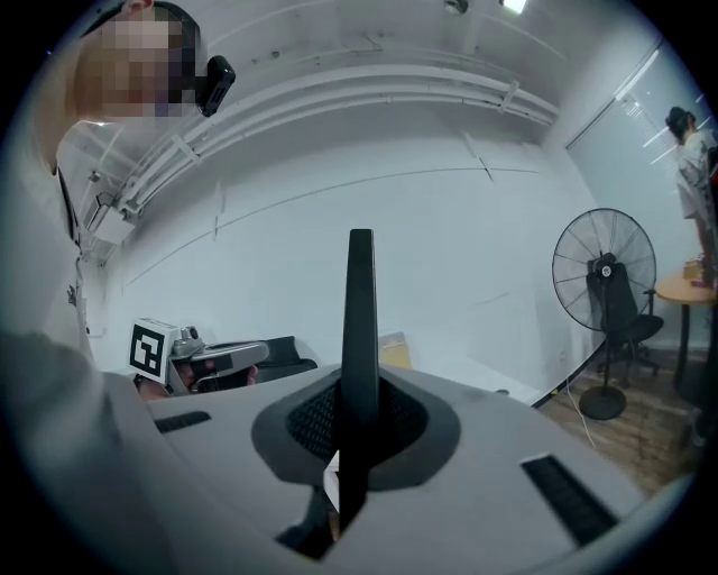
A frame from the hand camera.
<question>What's the distance from my viewpoint to the point at (445, 286)? (in centimeters) Leave out the unit.</question>
<answer>102.8</answer>
<question>What's the distance from my viewpoint to the point at (466, 322)? (in centimeters) Leave out the unit.</question>
<answer>99.0</answer>
<question>What's the distance from my viewpoint to the point at (338, 171)? (in centimeters) Leave out the unit.</question>
<answer>119.7</answer>
<question>What's the distance from my viewpoint to the point at (442, 225)? (in centimeters) Leave out the unit.</question>
<answer>108.1</answer>
<question>What's the distance from my viewpoint to the point at (258, 308)? (in centimeters) Leave out the unit.</question>
<answer>107.4</answer>
<question>What's the distance from my viewpoint to the point at (244, 163)? (in centimeters) Leave out the unit.</question>
<answer>129.6</answer>
<question>Camera distance of the point at (241, 151)? (in centimeters) Leave out the unit.</question>
<answer>133.0</answer>
<question>how far is it the point at (244, 163) to the point at (258, 308)
(in centimeters) Leave out the unit.</question>
<answer>147.9</answer>
